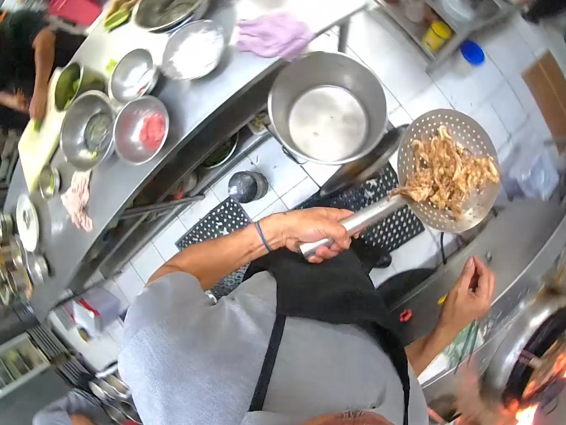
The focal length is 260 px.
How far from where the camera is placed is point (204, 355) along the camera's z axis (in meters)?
0.170

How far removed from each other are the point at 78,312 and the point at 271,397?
84.18 inches

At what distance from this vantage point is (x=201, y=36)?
49.7 cm

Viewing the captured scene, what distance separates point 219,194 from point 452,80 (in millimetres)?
1555

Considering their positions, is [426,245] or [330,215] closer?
[330,215]

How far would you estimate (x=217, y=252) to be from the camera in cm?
41.1

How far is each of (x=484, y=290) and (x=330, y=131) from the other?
2.834ft

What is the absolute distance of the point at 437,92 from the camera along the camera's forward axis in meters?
1.190

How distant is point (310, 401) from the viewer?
0.534ft

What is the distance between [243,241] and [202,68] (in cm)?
42.1

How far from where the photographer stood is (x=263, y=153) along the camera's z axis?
1.346 metres

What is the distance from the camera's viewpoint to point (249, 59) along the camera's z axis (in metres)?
0.530

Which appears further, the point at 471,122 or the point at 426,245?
the point at 426,245

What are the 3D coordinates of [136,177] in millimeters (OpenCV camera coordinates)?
(-421, -100, 654)

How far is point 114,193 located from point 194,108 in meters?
0.366

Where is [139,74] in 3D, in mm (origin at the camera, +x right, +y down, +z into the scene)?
(-396, -383, 559)

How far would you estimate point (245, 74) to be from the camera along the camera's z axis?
54.2 cm

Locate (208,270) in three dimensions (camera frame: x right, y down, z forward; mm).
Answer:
(-124, 97, 410)

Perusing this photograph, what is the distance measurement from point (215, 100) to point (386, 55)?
49.34 inches

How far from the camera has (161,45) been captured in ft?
1.615
